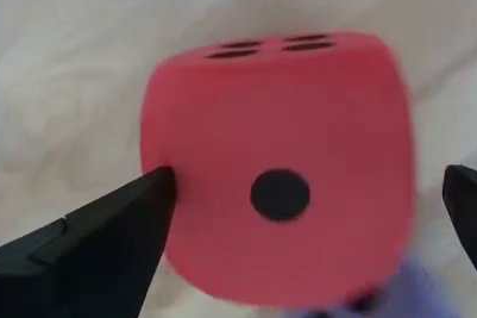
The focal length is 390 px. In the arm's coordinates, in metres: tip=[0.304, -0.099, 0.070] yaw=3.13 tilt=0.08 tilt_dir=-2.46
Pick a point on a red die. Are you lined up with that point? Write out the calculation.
Red die: pixel (278, 186)
Where the gripper would land: (308, 179)
Error right in the image ≈ -0.009 m
Error up in the image ≈ 0.002 m
Image right, in the arm's axes = (cos(yaw), sin(yaw)) = (cos(3.13), sin(3.13)) = (-1.000, 0.012)
Image up, in the arm's axes = (-sin(yaw), cos(yaw)) = (-0.012, -1.000)
Move = error right × image right + error up × image up = -0.009 × (-1.000, 0.012) + 0.002 × (-0.012, -1.000) = (0.009, -0.002) m
Goal = tip + move = (0.304, -0.099) + (0.009, -0.002) = (0.313, -0.101) m
Length of the move = √(0.009² + (-0.002)²) = 0.009 m
Lined up (within 0.02 m)? 0.009 < 0.02, so yes
